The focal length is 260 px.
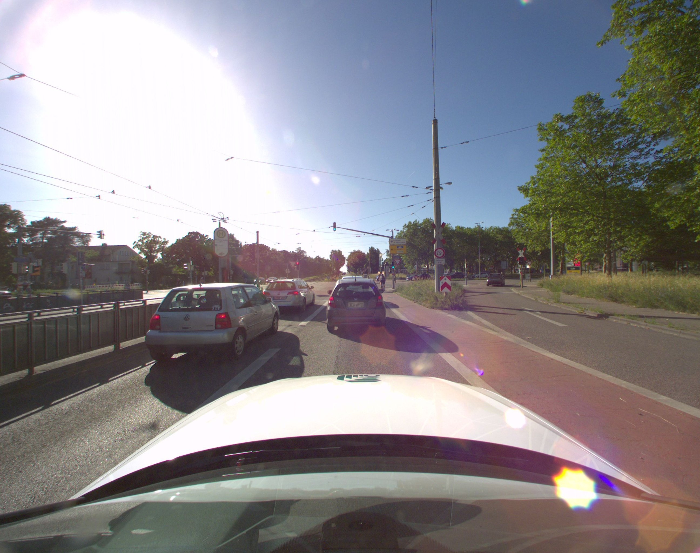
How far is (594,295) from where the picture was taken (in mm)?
14084

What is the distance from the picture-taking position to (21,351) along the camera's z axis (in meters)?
3.94

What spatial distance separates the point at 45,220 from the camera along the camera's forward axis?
2533 inches

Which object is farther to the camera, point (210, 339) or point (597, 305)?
point (597, 305)

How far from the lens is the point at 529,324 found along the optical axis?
8.20 meters

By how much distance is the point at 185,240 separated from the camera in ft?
208

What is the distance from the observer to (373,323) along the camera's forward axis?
701 centimetres

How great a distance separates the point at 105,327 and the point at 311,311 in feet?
23.8

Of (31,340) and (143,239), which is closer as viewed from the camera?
(31,340)

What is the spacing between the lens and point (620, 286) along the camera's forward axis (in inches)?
525

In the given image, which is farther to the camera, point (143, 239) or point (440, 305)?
point (143, 239)

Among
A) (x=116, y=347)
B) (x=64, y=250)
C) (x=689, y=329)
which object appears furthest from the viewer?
(x=64, y=250)

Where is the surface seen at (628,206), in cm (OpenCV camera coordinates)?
(1829, -453, 1751)

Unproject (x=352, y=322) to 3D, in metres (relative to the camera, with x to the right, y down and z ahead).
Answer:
(-0.05, 1.25, 6.95)

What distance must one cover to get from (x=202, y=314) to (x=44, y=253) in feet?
281

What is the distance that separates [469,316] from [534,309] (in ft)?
14.0

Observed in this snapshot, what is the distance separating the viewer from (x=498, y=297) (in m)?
17.5

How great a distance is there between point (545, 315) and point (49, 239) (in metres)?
89.2

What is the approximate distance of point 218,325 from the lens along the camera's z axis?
4741 millimetres

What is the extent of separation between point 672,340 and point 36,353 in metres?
12.5

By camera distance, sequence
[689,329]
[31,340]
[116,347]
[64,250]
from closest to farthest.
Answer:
[31,340] < [116,347] < [689,329] < [64,250]

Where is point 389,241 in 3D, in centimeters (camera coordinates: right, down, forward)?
(386, -374, 2958)

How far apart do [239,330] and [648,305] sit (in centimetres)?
1467
